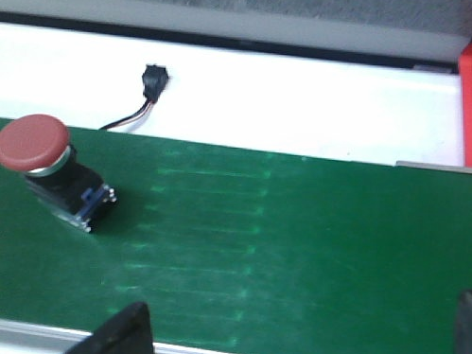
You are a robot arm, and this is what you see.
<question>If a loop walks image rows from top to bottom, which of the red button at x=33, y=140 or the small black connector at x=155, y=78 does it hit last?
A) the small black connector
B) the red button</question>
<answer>B) the red button</answer>
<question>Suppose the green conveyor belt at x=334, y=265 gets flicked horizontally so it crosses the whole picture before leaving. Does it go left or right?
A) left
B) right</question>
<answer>A) left</answer>
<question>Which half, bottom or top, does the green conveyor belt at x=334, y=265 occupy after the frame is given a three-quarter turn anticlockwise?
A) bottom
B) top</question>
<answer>A) bottom</answer>
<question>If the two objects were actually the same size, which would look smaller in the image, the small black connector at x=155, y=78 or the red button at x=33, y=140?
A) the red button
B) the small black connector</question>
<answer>B) the small black connector</answer>
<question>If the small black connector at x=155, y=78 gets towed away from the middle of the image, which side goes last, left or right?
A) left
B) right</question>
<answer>B) right</answer>
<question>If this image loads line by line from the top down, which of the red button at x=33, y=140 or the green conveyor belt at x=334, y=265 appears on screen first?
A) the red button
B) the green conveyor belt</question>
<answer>A) the red button</answer>
